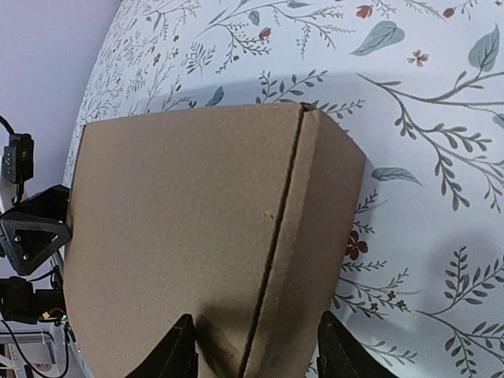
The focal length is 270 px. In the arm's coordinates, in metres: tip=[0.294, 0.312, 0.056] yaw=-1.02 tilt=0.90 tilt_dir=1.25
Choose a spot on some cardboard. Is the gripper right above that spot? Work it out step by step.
Cardboard: at (213, 214)
Where the gripper would land: (256, 326)
Offset right in the image ≈ -0.007 m
Offset up in the image ≈ 0.043 m
Image right, in the arm's axes = (cos(yaw), sin(yaw)) = (cos(-1.02), sin(-1.02)) = (0.523, -0.852)
Image up, in the arm's axes = (-sin(yaw), cos(yaw)) = (0.852, 0.523)
Move = offset right × image right + offset up × image up = -0.007 × (0.523, -0.852) + 0.043 × (0.852, 0.523) = (0.033, 0.028) m
Goal = tip + move = (0.294, 0.312) + (0.033, 0.028) = (0.327, 0.340) m
Length of the move = √(0.033² + 0.028²) = 0.043 m
Lined up (within 0.02 m)? 0.043 ≥ 0.02, so no
